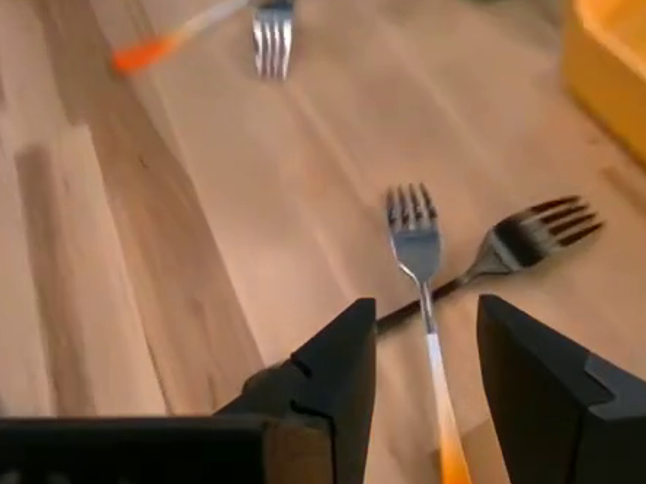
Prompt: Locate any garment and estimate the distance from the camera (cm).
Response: No garment in view, so I can't say.

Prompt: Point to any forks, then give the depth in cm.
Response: (416, 233), 20.6 centimetres

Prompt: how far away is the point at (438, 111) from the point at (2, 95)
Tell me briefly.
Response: The distance of the point at (2, 95) from the point at (438, 111) is about 27.3 centimetres.

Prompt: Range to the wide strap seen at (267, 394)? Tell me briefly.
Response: I can't see the wide strap here.

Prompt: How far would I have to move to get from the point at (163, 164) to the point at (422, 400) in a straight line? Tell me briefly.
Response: The point at (422, 400) lies at a distance from the point at (163, 164) of about 18.3 centimetres.

